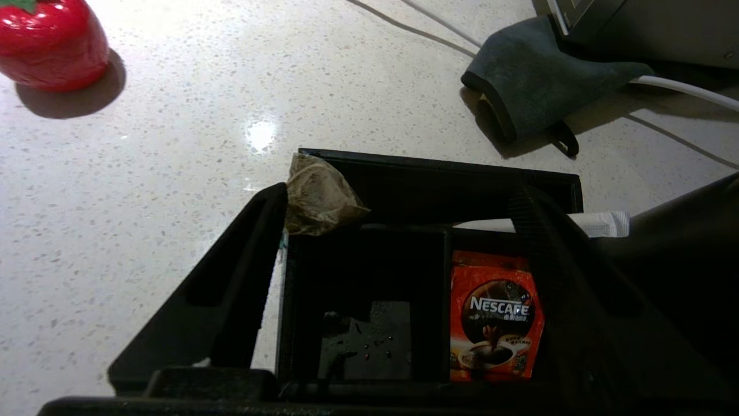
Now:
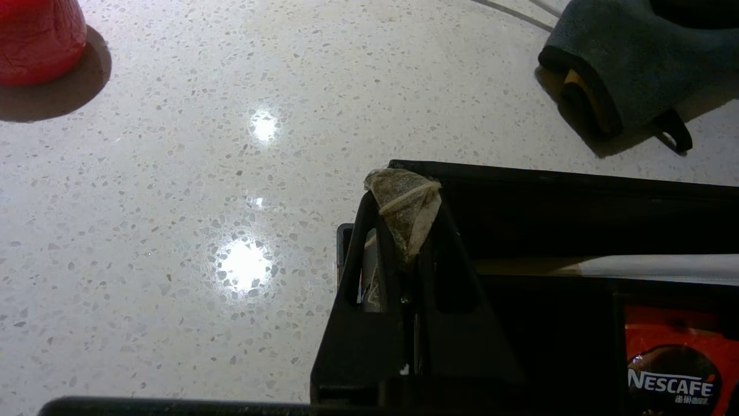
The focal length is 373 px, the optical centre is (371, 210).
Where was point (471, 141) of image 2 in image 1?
[401, 143]
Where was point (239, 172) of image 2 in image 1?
[219, 160]
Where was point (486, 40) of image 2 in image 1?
[423, 65]
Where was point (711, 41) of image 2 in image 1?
[589, 71]
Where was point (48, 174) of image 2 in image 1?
[77, 157]
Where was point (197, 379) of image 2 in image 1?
hidden
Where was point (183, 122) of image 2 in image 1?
[179, 122]
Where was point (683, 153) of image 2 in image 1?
[573, 157]
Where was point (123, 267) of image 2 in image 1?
[129, 224]
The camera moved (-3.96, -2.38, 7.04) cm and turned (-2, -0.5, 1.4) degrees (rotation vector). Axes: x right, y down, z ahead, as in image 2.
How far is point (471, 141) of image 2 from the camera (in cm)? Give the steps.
Same point in image 1: (401, 143)
Lens distortion: small
Corrected for the turn = (401, 143) rotated by (2, 0.5, -1.4) degrees = (403, 129)
Shift in x = 403 − 471 = -68 px
Pixels from centre = 403 − 371 = 32 px
Depth = (focal length × move right − pixels from centre × move ahead) ÷ shift = (373 × (-3.96) − 32 × 7.04) ÷ (-68) = (-1477.08 − 225.28) ÷ (-68) = -1702.36 ÷ (-68) = 25.0 cm
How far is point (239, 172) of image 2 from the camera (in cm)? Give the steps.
Same point in image 1: (219, 160)
Lens distortion: small
Corrected for the turn = (219, 160) rotated by (2, 0.5, -1.4) degrees = (221, 151)
Shift in y = 151 − 172 = -21 px
Pixels from centre = 151 − 210 = -59 px
Depth = (focal length × move down − pixels from centre × move ahead) ÷ shift = (373 × (-2.38) − (-59) × 7.04) ÷ (-21) = (-887.74 − (-415.36)) ÷ (-21) = -472.38 ÷ (-21) = 22.5 cm
